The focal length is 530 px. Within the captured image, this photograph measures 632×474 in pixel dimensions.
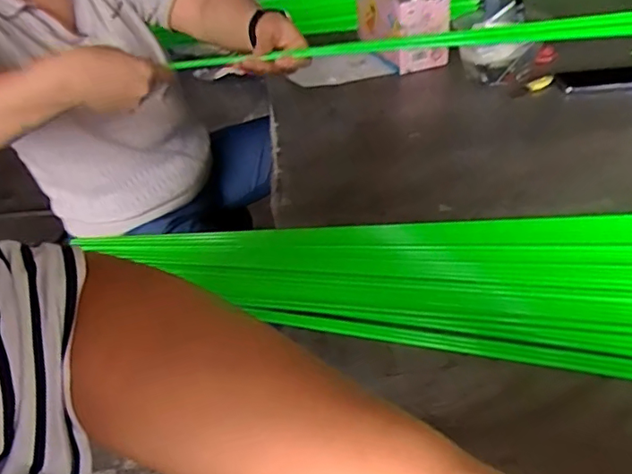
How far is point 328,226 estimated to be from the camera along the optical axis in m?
0.619

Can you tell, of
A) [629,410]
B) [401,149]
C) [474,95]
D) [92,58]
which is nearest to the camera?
[629,410]

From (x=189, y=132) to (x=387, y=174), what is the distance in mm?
468

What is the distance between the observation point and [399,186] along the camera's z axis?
0.734 meters

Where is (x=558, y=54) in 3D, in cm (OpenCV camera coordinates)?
(45.4, -34.2, 98.5)

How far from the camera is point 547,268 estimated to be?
516mm

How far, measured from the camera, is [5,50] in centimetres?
79.5

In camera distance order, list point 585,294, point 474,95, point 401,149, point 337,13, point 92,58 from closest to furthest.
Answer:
point 585,294 < point 92,58 < point 401,149 < point 474,95 < point 337,13

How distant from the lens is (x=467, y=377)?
429 mm

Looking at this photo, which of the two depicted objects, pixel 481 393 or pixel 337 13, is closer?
pixel 481 393

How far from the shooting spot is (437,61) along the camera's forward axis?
3.278 feet

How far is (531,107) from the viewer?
0.852 metres

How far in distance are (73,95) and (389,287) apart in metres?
0.390

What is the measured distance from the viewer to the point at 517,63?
2.913 ft

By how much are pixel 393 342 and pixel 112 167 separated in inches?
27.29

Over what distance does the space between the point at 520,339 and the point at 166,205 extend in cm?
77.3

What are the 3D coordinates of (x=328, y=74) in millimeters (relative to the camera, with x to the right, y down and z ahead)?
(25, -314, 1044)

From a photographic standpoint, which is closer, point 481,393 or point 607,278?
point 481,393

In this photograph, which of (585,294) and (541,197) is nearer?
(585,294)

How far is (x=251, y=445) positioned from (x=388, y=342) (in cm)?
27.4

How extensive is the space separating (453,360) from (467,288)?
8.7 cm

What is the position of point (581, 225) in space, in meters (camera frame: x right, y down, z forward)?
(0.289, -0.012, 0.558)

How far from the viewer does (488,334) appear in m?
0.461
